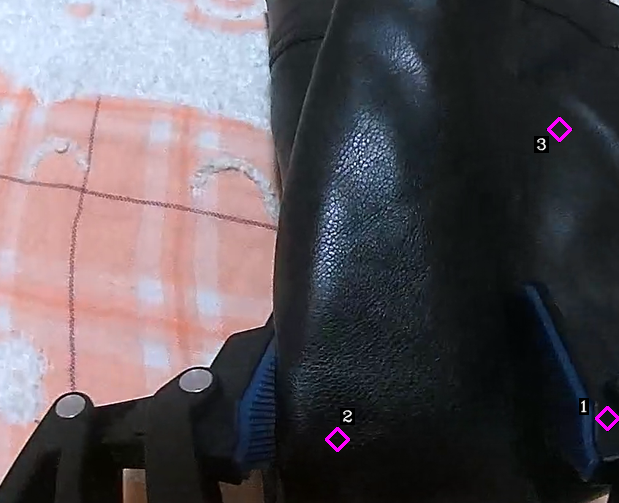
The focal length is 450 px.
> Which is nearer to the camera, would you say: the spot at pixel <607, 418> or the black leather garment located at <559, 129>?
spot at pixel <607, 418>
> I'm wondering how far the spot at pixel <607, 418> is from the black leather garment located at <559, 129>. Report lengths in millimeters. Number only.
115
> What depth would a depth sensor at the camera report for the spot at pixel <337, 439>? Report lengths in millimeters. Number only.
84
